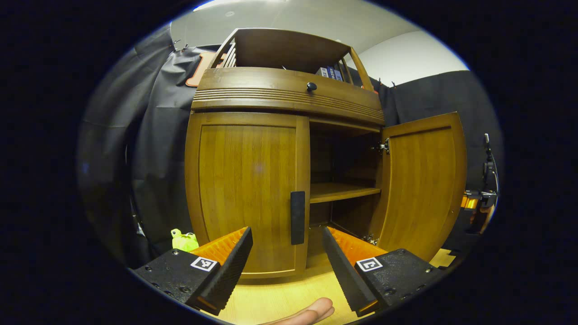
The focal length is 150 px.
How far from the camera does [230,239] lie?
0.360ft

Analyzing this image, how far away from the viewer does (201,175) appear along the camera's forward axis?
9.94 inches

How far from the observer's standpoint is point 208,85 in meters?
0.25

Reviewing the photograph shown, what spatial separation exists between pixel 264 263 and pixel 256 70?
0.55m

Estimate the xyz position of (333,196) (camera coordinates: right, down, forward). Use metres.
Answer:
(0.114, 0.088, 0.336)

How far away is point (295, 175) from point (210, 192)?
0.18 metres

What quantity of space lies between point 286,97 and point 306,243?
395 millimetres

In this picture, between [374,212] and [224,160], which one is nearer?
[224,160]

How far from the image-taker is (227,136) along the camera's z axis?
0.27 m

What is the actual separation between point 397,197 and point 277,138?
1.253 ft

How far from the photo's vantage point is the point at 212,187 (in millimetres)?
259

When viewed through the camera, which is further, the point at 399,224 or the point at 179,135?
the point at 179,135

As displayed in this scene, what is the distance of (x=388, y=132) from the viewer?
0.35 m

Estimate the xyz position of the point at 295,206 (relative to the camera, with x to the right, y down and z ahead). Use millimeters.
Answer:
(16, 91, 264)

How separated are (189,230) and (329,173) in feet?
2.63

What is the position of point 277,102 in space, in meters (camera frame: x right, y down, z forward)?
(-0.021, -0.155, 0.289)

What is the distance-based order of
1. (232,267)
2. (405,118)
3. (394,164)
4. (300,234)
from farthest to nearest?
(405,118) → (394,164) → (300,234) → (232,267)

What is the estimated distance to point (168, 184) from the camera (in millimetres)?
480

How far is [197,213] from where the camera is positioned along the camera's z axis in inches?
9.62

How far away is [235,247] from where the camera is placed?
3.80 inches

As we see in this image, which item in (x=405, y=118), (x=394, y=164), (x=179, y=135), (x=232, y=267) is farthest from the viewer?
(x=405, y=118)

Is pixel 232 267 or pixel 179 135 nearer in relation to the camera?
pixel 232 267

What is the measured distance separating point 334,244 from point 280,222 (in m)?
0.20
